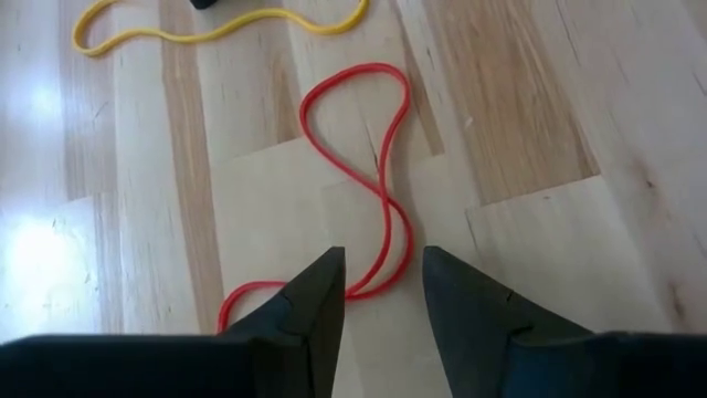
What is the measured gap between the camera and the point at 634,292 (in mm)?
102

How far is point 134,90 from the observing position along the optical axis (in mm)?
163

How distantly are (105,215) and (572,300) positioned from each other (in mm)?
178

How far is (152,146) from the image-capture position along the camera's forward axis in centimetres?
15.3

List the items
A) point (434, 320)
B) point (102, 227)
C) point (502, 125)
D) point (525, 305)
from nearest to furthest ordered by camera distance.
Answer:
point (525, 305) → point (434, 320) → point (502, 125) → point (102, 227)

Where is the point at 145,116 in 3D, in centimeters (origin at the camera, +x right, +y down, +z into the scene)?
(-9.4, -3.8, 15.8)

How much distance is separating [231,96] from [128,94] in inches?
2.13

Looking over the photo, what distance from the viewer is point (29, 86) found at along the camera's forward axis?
0.179m

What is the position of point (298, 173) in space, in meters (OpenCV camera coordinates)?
(-0.021, -0.011, 0.135)

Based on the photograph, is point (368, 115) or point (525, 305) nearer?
point (525, 305)

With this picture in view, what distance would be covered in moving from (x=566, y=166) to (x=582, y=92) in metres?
0.027

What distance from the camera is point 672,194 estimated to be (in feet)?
0.347

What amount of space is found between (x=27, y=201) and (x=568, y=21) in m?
0.237

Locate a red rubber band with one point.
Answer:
(380, 166)

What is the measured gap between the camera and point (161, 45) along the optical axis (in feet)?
0.544

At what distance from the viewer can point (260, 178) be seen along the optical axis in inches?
5.44

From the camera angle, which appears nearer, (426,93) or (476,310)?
(476,310)

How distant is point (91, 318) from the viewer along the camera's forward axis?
141 millimetres
